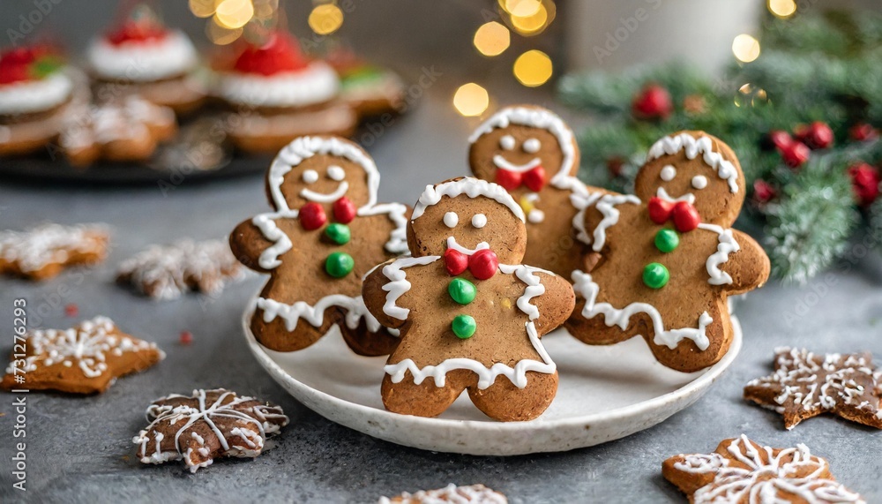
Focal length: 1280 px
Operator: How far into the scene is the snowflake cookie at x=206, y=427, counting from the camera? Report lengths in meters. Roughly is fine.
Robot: The snowflake cookie at x=206, y=427 appears at a camera distance of 0.51 m.
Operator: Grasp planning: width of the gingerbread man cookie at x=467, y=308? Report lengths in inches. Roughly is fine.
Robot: Edge to edge, the gingerbread man cookie at x=467, y=308 spans 3 in.
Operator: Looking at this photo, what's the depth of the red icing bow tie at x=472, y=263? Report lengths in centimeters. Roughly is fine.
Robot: The depth of the red icing bow tie at x=472, y=263 is 50 cm.
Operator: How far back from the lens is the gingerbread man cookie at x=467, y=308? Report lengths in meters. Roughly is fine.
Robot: The range from the camera to the gingerbread man cookie at x=467, y=308 is 0.50 m.
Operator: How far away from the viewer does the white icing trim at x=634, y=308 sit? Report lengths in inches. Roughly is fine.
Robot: Along the camera's viewing axis, the white icing trim at x=634, y=308 is 21 in out.
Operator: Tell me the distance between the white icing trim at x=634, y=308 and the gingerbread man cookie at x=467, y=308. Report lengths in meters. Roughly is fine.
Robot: The segment joining the white icing trim at x=634, y=308 and the gingerbread man cookie at x=467, y=308 has a length of 0.08 m.
